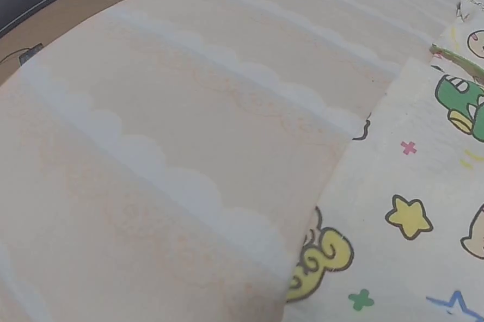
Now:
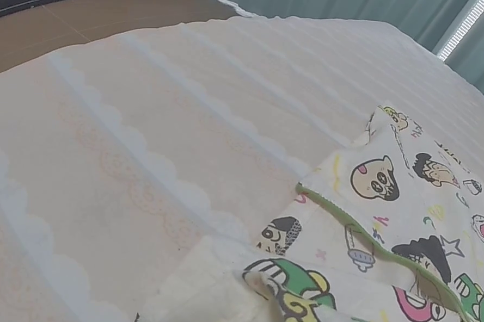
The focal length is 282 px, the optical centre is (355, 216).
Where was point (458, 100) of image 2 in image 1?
out of view
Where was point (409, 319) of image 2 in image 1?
out of view
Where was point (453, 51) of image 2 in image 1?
out of view
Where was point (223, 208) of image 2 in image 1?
[388, 59]
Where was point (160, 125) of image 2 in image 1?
[311, 10]
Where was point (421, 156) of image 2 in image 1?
out of view
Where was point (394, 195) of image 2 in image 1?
out of view
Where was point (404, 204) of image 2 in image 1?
out of view
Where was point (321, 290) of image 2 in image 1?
out of view
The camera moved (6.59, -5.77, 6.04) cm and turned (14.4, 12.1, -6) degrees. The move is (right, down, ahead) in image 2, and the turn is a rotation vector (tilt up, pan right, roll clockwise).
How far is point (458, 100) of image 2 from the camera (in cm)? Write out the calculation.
In image 1: out of view, so can't triangulate
Estimated depth ≈ 69.8 cm
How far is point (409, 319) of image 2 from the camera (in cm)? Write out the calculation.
In image 1: out of view, so can't triangulate
Estimated depth ≈ 15.3 cm
